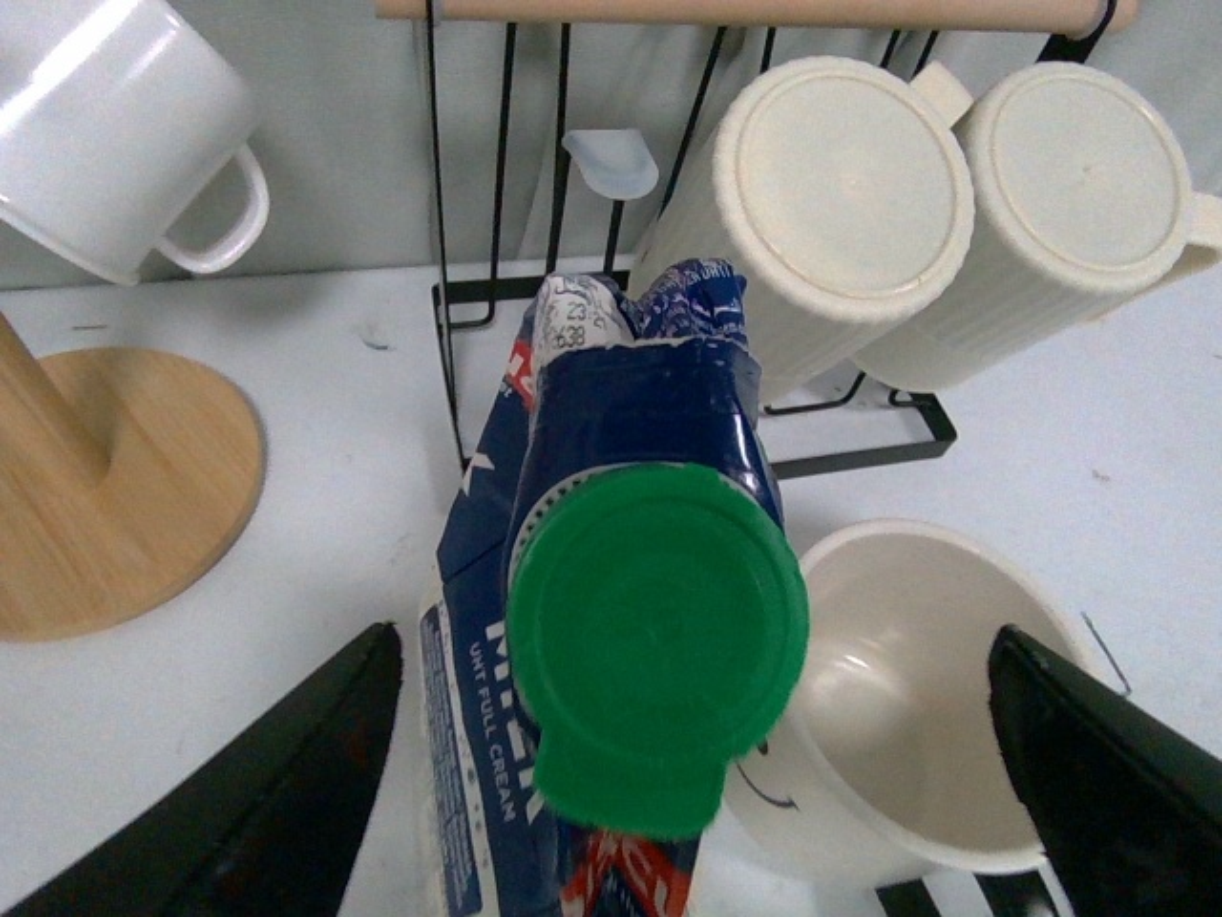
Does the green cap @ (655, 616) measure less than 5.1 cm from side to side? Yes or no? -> Yes
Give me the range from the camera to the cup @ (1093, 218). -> 21.5 cm
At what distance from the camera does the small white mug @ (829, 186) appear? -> 19.5 cm
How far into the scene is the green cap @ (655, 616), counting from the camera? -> 7.1 cm
